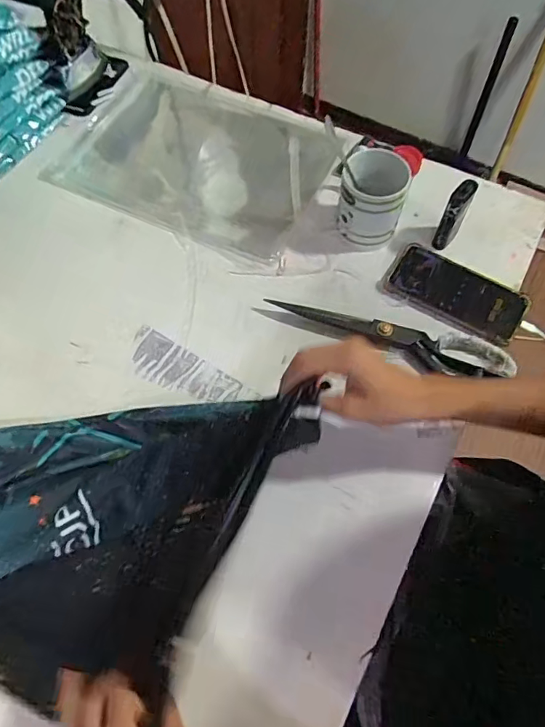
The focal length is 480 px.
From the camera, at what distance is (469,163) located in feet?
5.611

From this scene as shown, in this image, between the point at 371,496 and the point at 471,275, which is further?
the point at 471,275

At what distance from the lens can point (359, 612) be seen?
0.463m

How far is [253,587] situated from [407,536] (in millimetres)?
160

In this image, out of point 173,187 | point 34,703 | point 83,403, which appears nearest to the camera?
point 34,703

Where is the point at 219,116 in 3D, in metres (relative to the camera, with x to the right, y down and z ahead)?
(-0.087, -0.407, 0.801)

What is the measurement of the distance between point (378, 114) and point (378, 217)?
4.651 feet

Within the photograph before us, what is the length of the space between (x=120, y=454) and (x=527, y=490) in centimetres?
43.4

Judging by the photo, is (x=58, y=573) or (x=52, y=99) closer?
(x=58, y=573)

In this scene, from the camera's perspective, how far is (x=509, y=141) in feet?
5.814

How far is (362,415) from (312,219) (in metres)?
0.344

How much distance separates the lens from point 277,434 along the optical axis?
410 mm

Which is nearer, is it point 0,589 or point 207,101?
point 0,589

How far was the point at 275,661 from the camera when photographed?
0.437 m

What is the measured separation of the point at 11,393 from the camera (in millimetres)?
561

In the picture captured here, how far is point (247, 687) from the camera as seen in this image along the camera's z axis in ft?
1.401

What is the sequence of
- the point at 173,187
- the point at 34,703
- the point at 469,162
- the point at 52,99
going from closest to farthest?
the point at 34,703
the point at 52,99
the point at 173,187
the point at 469,162

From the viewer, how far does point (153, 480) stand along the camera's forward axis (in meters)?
0.483

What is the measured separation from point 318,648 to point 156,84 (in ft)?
2.707

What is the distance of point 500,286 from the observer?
600mm

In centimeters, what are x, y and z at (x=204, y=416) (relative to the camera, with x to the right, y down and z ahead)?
(-7.0, 5.4, 49.8)

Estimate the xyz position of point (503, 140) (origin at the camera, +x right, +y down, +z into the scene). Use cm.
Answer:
(80.8, -78.0, 169.7)

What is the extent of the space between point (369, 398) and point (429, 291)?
24.0cm
